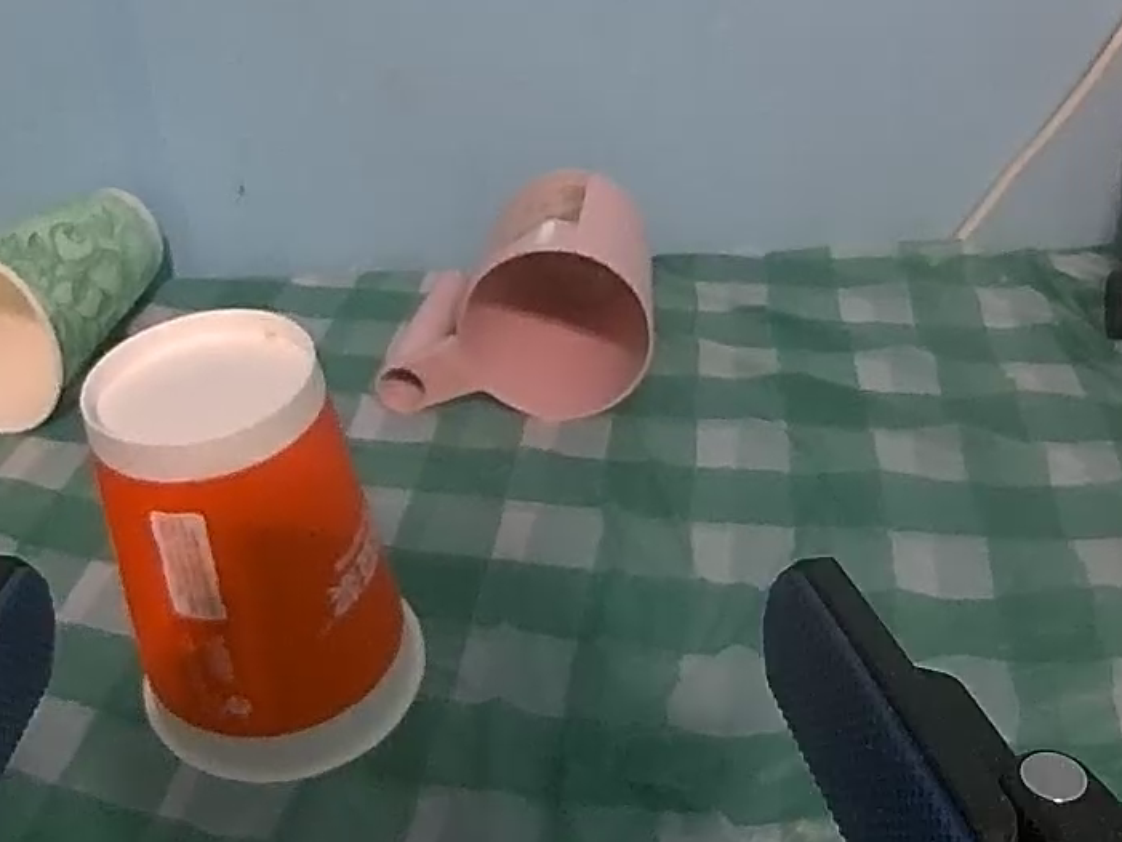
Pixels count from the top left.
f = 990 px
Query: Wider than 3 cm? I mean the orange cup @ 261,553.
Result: Yes.
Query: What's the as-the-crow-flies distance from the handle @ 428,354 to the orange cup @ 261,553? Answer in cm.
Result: About 17.4 cm.
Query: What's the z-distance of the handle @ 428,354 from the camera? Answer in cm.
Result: About 38.8 cm.
